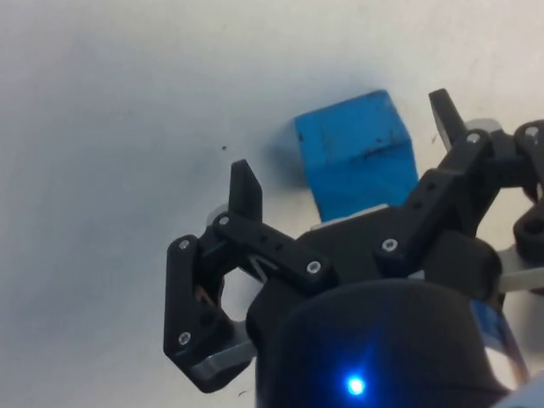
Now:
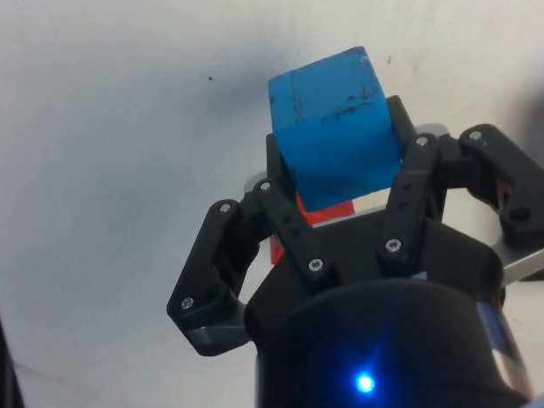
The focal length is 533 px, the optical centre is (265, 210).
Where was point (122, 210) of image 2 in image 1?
[104, 283]
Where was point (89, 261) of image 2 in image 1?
[59, 335]
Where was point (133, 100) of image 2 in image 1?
[128, 168]
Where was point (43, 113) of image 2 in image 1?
[15, 177]
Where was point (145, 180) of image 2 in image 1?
[135, 253]
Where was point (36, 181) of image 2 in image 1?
[1, 250]
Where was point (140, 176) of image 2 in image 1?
[129, 249]
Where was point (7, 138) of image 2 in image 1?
out of view
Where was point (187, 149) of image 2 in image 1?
[187, 222]
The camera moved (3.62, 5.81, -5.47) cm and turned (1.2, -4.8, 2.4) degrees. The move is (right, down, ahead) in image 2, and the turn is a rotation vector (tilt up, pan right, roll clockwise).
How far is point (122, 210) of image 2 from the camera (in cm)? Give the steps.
In image 1: (104, 283)
Lens distortion: small
Corrected for the turn = (104, 283) rotated by (-1.2, 4.8, -2.4) degrees = (155, 298)
Disparity in y = 298 - 210 = 88 px
Pixels from centre = 298 - 210 = 88 px
Depth = (focal length × move down - pixels from centre × move ahead) / disparity = (533 × 5.81 - 88 × (-5.47)) / 88 = (3096.73 - (-481.36)) / 88 = 3578.09 / 88 = 40.7 cm
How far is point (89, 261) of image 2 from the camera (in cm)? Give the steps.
In image 1: (59, 335)
Lens distortion: small
Corrected for the turn = (59, 335) rotated by (-1.2, 4.8, -2.4) degrees = (113, 351)
Disparity in y = 351 - 261 = 90 px
Pixels from centre = 351 - 210 = 141 px
Depth = (focal length × move down - pixels from centre × move ahead) / disparity = (533 × 5.81 - 141 × (-5.47)) / 90 = (3096.73 - (-771.27)) / 90 = 3868 / 90 = 43.0 cm
